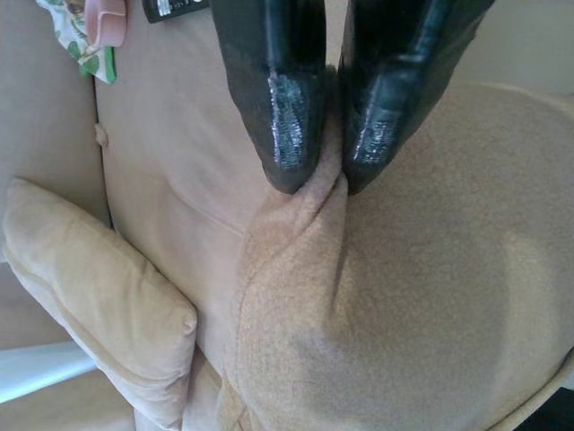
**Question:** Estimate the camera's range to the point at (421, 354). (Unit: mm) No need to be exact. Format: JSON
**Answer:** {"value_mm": 98}

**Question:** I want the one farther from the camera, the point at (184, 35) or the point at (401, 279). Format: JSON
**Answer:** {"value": "point at (184, 35)"}

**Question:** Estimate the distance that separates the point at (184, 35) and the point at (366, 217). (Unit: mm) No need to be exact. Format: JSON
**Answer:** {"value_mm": 378}

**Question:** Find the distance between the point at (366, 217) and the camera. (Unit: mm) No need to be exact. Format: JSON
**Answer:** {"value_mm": 98}

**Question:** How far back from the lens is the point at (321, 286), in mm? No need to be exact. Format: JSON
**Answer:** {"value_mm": 85}

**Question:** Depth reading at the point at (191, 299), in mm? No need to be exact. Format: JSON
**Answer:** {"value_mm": 529}

